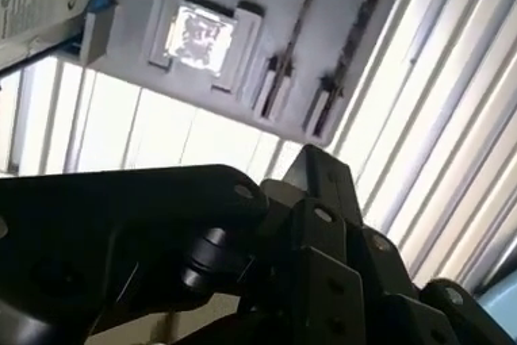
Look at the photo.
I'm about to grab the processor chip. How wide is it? Maybe 3.7 centimetres.
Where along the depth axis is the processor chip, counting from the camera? 32.7 centimetres or so.
